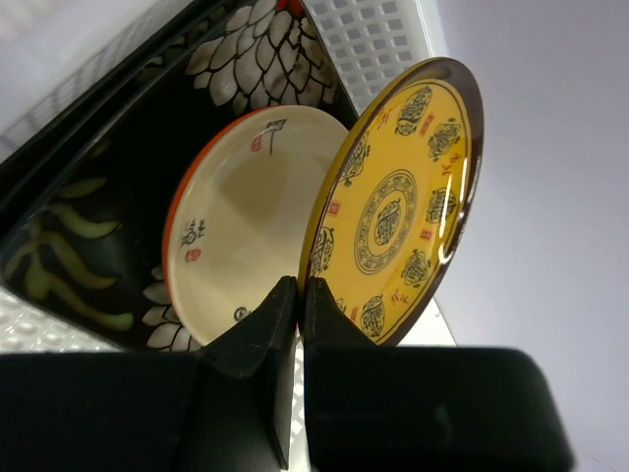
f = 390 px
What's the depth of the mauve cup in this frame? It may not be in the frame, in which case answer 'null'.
null
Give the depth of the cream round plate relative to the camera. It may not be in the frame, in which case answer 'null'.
Around 0.220 m
